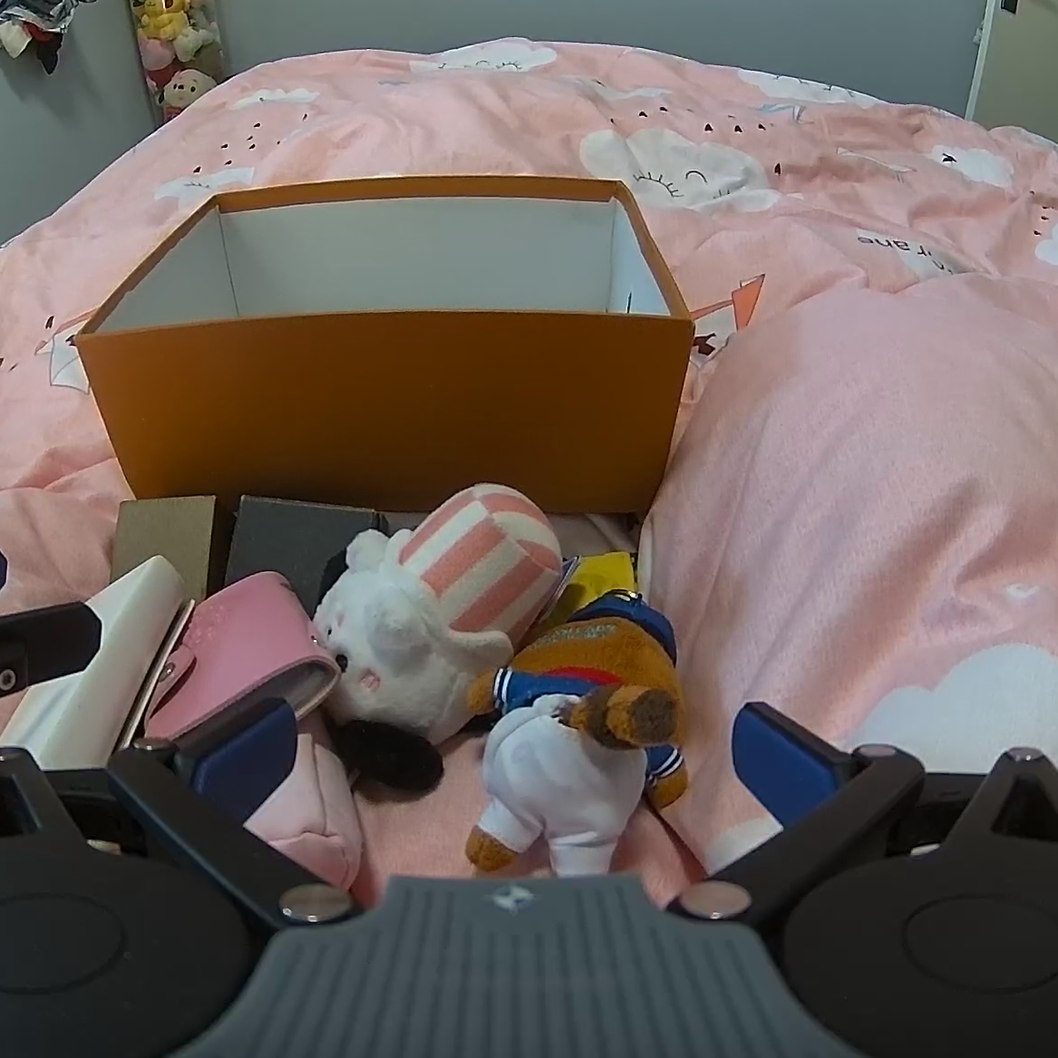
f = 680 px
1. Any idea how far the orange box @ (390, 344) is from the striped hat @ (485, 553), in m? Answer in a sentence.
The 3D distance between the orange box @ (390, 344) and the striped hat @ (485, 553) comes to 0.114m.
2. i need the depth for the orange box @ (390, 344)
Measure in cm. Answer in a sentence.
The orange box @ (390, 344) lies at roughly 29.2cm from the camera.
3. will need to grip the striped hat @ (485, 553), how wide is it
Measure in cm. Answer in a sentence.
Width-wise, the striped hat @ (485, 553) comes in at 5.1cm.
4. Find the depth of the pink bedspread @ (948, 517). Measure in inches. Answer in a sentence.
Along the camera's viewing axis, the pink bedspread @ (948, 517) is 8.2in out.
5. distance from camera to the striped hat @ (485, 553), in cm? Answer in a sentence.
From the viewpoint of this photo, the striped hat @ (485, 553) is 24.3cm away.
